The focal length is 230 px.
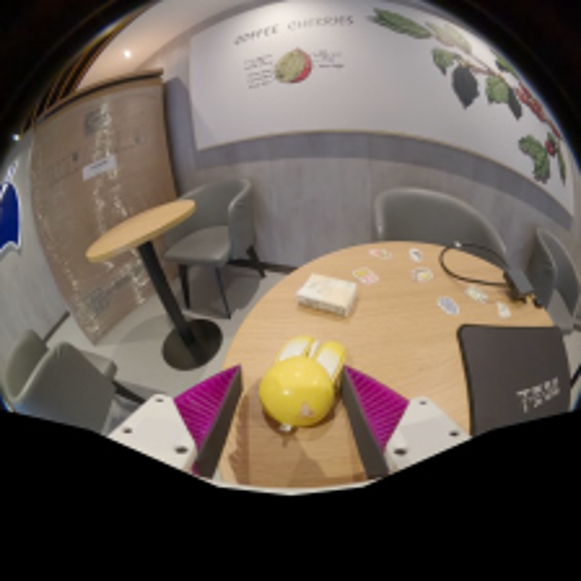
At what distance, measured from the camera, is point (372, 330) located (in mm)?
241

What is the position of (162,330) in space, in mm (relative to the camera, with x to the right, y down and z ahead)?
(-912, 290, 1406)

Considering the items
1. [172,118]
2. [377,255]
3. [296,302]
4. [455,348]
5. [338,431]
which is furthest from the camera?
[172,118]

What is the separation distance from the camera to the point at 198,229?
160.9cm

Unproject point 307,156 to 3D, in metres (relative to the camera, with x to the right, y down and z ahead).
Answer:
(0.096, -0.775, 1.163)

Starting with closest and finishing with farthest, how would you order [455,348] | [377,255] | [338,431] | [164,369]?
[338,431] → [455,348] → [377,255] → [164,369]

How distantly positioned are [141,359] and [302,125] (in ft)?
5.698

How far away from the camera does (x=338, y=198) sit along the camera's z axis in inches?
49.41

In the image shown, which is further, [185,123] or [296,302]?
[185,123]

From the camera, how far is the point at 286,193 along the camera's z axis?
136.3 cm

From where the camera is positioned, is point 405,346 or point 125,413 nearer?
point 405,346

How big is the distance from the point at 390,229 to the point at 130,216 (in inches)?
67.59

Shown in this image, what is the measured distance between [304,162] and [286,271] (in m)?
0.829

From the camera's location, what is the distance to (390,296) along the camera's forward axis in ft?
0.925

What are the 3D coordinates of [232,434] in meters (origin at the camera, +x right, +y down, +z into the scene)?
(-0.050, 0.123, 0.159)

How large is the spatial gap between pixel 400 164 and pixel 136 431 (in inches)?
52.68

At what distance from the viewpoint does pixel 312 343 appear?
203 millimetres

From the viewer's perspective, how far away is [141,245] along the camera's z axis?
0.821 metres

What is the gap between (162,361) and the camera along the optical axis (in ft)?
3.885

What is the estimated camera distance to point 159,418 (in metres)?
0.076

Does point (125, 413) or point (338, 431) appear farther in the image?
point (125, 413)

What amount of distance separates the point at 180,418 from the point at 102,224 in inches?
69.01

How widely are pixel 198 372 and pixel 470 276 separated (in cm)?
125.3
